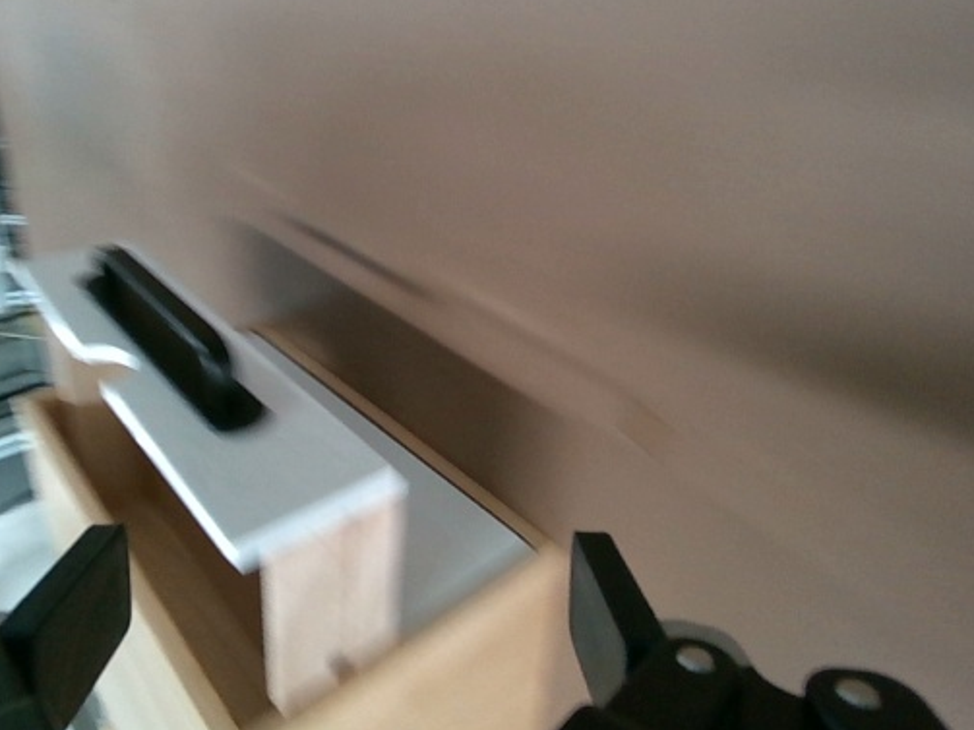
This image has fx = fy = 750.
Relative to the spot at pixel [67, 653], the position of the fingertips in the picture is higher.
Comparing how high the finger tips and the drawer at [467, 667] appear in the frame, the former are higher.
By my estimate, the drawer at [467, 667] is 40.6cm from the camera.
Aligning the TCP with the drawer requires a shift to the right.
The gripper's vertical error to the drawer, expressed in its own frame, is 18.2cm down.
